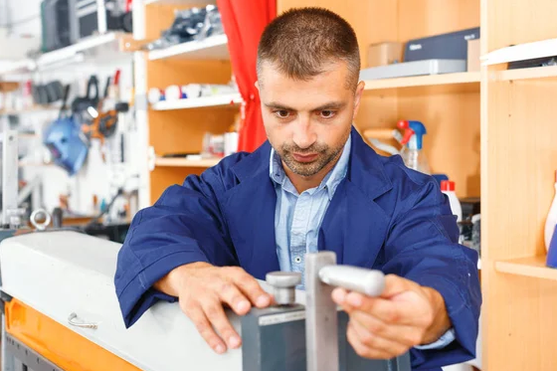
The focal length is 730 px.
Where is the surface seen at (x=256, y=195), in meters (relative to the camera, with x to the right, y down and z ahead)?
(-0.04, 0.02, 1.35)

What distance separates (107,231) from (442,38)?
1.49 metres

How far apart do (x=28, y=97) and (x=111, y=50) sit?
1.95 m

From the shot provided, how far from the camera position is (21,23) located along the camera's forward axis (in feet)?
18.7

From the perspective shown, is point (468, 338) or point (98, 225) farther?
point (98, 225)

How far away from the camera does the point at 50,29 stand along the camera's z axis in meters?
4.35

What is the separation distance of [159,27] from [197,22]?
17.4 inches

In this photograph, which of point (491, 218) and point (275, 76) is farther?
point (491, 218)

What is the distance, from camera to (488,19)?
70.6 inches

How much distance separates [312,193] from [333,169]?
63 mm

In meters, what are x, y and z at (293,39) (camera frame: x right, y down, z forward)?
(0.02, -0.24, 1.17)

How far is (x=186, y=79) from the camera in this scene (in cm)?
327

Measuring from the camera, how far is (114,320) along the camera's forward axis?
106 cm

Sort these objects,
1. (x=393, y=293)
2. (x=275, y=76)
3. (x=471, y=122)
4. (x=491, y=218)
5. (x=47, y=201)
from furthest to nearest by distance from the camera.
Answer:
1. (x=47, y=201)
2. (x=471, y=122)
3. (x=491, y=218)
4. (x=275, y=76)
5. (x=393, y=293)

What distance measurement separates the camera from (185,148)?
333cm

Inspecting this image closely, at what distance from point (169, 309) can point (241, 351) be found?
218mm

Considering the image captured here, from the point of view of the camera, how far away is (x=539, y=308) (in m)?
1.95

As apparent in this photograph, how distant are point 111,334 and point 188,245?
177 millimetres

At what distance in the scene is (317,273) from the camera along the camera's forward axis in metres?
0.68

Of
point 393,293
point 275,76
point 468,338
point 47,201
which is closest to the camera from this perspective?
point 393,293

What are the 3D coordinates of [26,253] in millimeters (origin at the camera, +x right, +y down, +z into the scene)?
(-469, 126, 1352)

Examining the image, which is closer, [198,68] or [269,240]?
[269,240]

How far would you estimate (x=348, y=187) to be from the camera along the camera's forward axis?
127cm
